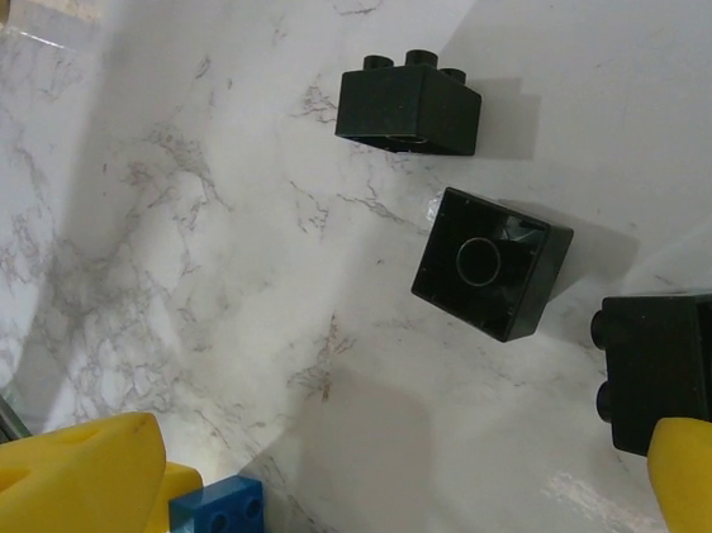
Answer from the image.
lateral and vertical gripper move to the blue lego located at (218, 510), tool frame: Left: 3.0 inches; down: 4.2 inches.
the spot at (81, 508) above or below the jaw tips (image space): Below.
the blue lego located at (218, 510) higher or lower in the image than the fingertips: Lower.
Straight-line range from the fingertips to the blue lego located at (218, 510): 5.7 inches.
